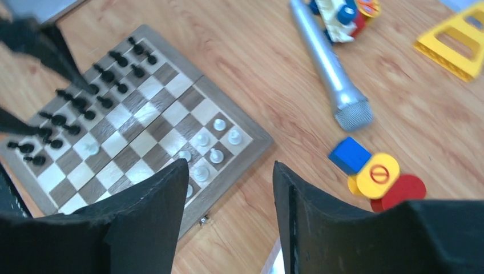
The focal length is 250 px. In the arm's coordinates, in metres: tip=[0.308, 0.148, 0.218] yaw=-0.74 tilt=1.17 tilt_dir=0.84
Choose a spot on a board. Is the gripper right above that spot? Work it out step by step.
Board: at (140, 131)
Spot straight below the gripper: (240, 189)
Offset right in the image ≈ -0.141 m
Offset up in the image ≈ 0.081 m
Image right, in the arm's axes = (cos(yaw), sin(yaw)) = (cos(-0.74), sin(-0.74)) = (0.738, -0.674)
Image up, in the arm's axes = (-sin(yaw), cos(yaw)) = (0.674, 0.738)
Move = offset right · image right + offset up · image up = -0.141 · (0.738, -0.674) + 0.081 · (0.674, 0.738) = (-0.049, 0.155) m
Goal = tip + move = (0.308, 0.148) + (-0.049, 0.155) = (0.259, 0.303) m
Length of the move = √((-0.049)² + 0.155²) = 0.163 m
Lined up (within 0.02 m)? 0.163 ≥ 0.02, so no
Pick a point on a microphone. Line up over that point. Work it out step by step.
Microphone: at (350, 105)
Spot straight below the gripper: (240, 189)
Offset right in the image ≈ 0.145 m
Offset up in the image ≈ 0.102 m
Image right, in the arm's axes = (cos(yaw), sin(yaw)) = (cos(-0.74), sin(-0.74)) = (0.738, -0.674)
Image up, in the arm's axes = (-sin(yaw), cos(yaw)) = (0.674, 0.738)
Move = offset right · image right + offset up · image up = 0.145 · (0.738, -0.674) + 0.102 · (0.674, 0.738) = (0.176, -0.022) m
Goal = tip + move = (0.308, 0.148) + (0.176, -0.022) = (0.484, 0.126) m
Length of the move = √(0.176² + (-0.022)²) = 0.177 m
Lined up before moving (within 0.02 m)? 0.177 ≥ 0.02, so no
